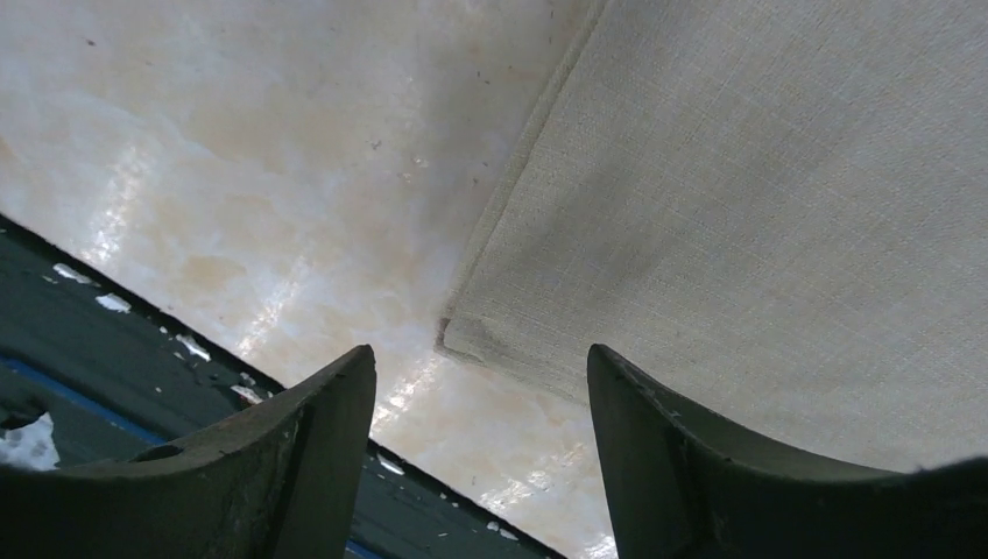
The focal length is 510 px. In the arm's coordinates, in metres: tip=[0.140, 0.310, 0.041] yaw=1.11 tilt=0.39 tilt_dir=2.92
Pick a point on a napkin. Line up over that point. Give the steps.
Napkin: at (757, 198)
Where the gripper would land: (490, 306)
Error right in the image ≈ 0.078 m
Error up in the image ≈ 0.043 m
Image right, in the arm's axes = (cos(yaw), sin(yaw)) = (cos(1.11), sin(1.11)) = (0.445, 0.896)
Image up, in the arm's axes = (-sin(yaw), cos(yaw)) = (-0.896, 0.445)
Move = error right * image right + error up * image up = 0.078 * (0.445, 0.896) + 0.043 * (-0.896, 0.445) = (-0.004, 0.089) m
Goal = tip + move = (0.140, 0.310) + (-0.004, 0.089) = (0.136, 0.399) m
Length of the move = sqrt((-0.004)^2 + 0.089^2) = 0.089 m
Already lined up (within 0.02 m)? 0.089 >= 0.02, so no
